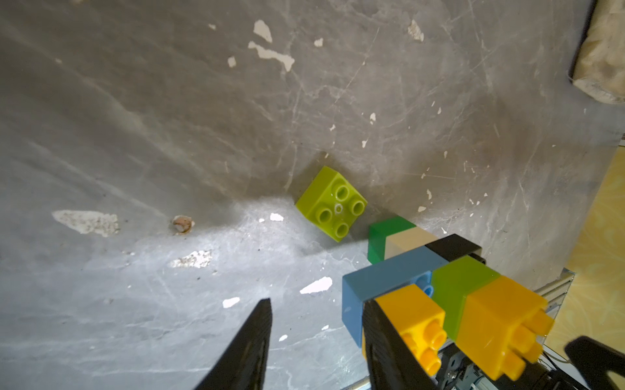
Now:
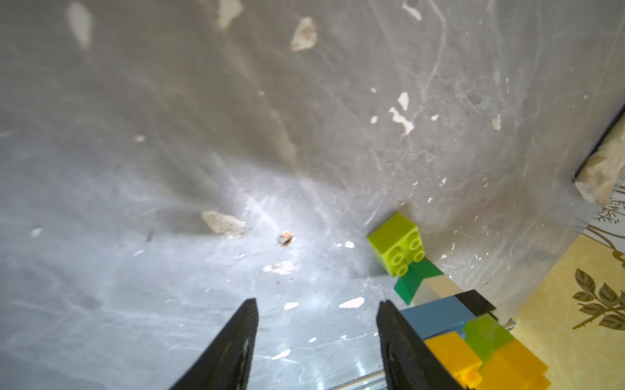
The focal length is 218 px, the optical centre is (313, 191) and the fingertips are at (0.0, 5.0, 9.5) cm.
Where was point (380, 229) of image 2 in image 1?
[307, 190]
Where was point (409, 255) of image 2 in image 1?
[343, 209]
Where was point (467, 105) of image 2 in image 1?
[359, 18]
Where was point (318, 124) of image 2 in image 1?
[155, 82]
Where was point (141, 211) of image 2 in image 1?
out of view
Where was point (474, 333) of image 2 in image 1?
[443, 281]
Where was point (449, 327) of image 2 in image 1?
[407, 281]
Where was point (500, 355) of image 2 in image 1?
[475, 299]
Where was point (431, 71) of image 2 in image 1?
out of view
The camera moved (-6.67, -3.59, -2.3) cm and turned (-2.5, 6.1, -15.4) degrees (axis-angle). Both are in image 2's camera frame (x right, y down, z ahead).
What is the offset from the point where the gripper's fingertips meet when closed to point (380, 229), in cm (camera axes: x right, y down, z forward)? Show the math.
Same point in image 1: (307, 190)
Lens distortion: small
Without the rotation = (307, 190) rotated by (2.5, -6.1, 15.4) degrees = (286, 176)
Disparity in x = 286 - 380 = -94 px
Pixels from centre = 286 - 313 = -27 px
Depth = (focal length * move right - pixels from centre * move ahead) / disparity = (218 * (-6.67) - (-27) * (-2.3)) / (-94) = (-1454.06 - 62.1) / (-94) = -1516.16 / (-94) = 16.1 cm
Right of the camera ~ 4.9 cm
Down from the camera ~ 2.6 cm
From the fingertips = (right, down, depth) - fingertips = (4.9, 2.6, 16.1) - (0.0, 5.0, 9.5) = (4.9, -2.4, 6.6) cm
Between the fingers? no
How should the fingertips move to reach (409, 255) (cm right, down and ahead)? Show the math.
Same point in image 1: (343, 209)
Lens distortion: small
Without the rotation = (343, 209) rotated by (2.5, -6.1, 15.4) degrees = (315, 204)
Disparity in x = 315 - 409 = -94 px
Pixels from centre = 315 - 313 = 2 px
Depth = (focal length * move right - pixels from centre * move ahead) / disparity = (218 * (-6.67) - 2 * (-2.3)) / (-94) = (-1454.06 - (-4.6)) / (-94) = -1449.46 / (-94) = 15.4 cm
Right of the camera ~ 6.7 cm
Down from the camera ~ 4.3 cm
From the fingertips = (right, down, depth) - fingertips = (6.7, 4.3, 15.4) - (0.0, 5.0, 9.5) = (6.7, -0.7, 5.9) cm
Between the fingers? no
